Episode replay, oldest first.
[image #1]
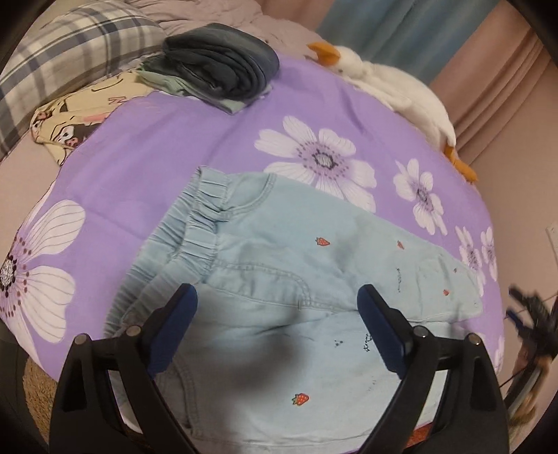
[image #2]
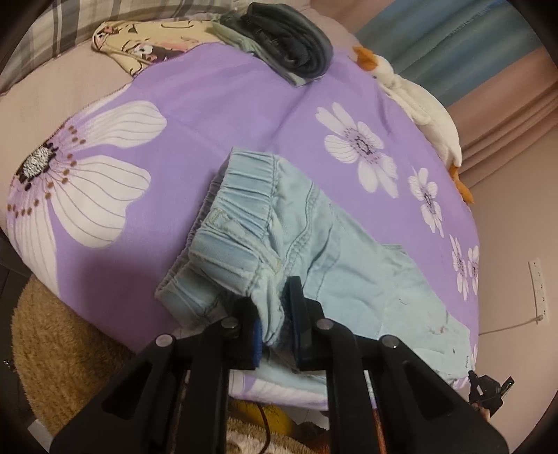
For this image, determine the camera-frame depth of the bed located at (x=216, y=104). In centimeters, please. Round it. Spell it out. Twenty-one centimetres.
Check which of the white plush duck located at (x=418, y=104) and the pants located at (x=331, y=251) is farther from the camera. The white plush duck.
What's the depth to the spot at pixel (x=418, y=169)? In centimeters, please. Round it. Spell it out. Fifty-six centimetres.
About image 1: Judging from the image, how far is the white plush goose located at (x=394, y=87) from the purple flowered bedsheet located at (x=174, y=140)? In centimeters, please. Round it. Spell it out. Seventy-six centimetres.
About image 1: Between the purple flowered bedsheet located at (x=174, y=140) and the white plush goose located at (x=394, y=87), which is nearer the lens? The purple flowered bedsheet.
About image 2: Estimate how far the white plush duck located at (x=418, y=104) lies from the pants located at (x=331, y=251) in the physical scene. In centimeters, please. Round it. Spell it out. Eighty-five centimetres.
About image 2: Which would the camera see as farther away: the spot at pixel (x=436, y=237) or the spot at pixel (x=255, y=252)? The spot at pixel (x=436, y=237).
